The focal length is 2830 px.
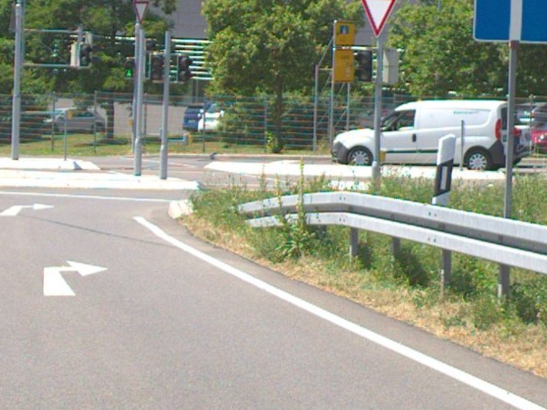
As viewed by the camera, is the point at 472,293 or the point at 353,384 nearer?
the point at 353,384

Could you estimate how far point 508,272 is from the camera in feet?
70.9

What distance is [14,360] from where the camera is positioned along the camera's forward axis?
17.0 meters

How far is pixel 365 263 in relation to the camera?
25.4 metres

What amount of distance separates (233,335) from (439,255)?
16.0 feet

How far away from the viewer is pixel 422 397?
15.1 m

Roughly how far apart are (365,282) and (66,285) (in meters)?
2.56

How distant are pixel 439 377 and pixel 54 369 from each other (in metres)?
2.24

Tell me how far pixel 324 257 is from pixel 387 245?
4.94 feet

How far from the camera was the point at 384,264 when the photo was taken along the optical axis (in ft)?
83.9

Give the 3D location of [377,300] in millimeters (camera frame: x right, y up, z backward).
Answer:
(823, -749, -22347)

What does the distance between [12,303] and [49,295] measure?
3.68 ft

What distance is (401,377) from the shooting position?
16.0 m

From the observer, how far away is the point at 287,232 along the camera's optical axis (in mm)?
27887

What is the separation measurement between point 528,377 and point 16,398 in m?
3.12

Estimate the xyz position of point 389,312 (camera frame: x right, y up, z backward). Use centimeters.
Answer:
(86, -80, -2109)

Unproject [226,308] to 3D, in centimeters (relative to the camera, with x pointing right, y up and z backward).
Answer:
(-36, -77, -2147)

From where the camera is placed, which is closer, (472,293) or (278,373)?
(278,373)

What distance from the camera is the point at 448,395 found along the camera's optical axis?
15169 mm

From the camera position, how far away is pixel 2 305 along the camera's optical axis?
71.0 feet
